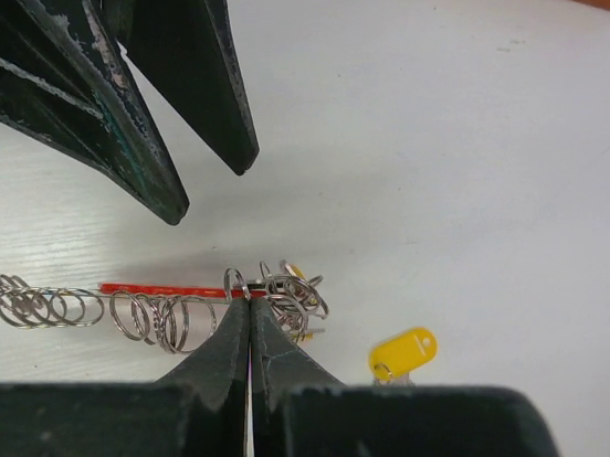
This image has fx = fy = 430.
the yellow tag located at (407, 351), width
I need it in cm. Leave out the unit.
2.2
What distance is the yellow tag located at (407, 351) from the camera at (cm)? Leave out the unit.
27.3
